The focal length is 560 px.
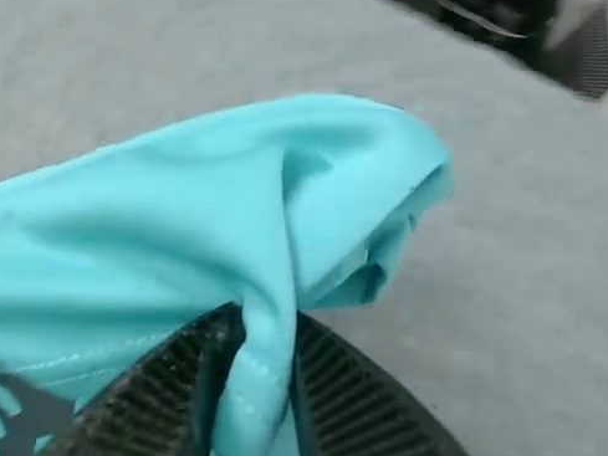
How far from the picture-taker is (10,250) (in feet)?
0.463

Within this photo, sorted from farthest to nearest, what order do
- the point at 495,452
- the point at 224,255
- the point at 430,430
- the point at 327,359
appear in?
the point at 495,452 > the point at 224,255 > the point at 327,359 > the point at 430,430

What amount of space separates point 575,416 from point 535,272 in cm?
8.0

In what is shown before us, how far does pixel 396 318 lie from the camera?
30.0cm

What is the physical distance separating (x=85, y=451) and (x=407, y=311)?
0.777 ft

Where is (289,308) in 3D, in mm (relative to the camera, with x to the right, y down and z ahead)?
(-3, 18, 125)

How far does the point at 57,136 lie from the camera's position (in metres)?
0.295

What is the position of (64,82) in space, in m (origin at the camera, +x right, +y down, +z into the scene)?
(-0.132, -0.080, 0.309)

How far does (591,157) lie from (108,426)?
0.377 m

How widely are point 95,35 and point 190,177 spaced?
0.755ft

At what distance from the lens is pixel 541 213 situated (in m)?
0.353

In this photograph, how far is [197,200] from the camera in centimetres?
13.7

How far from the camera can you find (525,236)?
0.343 meters

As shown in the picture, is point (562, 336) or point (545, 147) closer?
point (562, 336)

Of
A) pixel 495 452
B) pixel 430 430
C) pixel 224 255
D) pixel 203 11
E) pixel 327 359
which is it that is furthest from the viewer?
pixel 203 11

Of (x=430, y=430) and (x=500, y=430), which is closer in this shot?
(x=430, y=430)

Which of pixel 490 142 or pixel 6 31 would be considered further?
pixel 490 142

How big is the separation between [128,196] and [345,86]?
240mm

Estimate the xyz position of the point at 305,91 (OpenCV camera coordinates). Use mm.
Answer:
(1, -84, 345)

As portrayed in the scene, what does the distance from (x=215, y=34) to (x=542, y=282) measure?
0.246 meters

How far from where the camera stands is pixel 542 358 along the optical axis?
31.4 centimetres

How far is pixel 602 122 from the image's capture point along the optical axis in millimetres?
399

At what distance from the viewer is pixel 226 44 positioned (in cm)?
34.8
